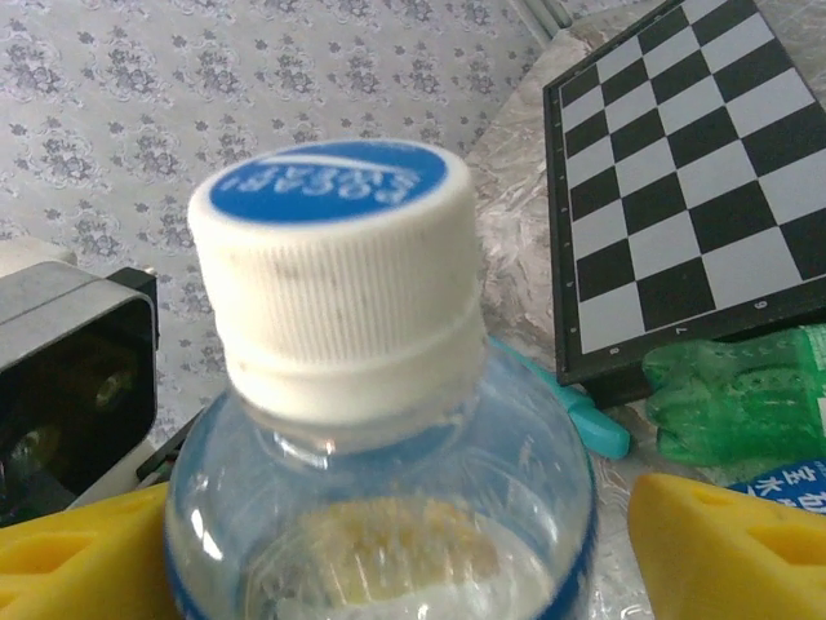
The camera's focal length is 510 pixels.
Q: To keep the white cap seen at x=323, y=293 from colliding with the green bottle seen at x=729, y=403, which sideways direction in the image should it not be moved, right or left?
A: right
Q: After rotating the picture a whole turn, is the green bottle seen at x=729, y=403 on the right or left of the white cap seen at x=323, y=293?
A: right
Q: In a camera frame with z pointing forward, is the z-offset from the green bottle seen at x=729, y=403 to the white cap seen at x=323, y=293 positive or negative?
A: negative
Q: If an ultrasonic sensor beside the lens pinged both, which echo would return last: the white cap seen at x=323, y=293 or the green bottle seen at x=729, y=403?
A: the green bottle
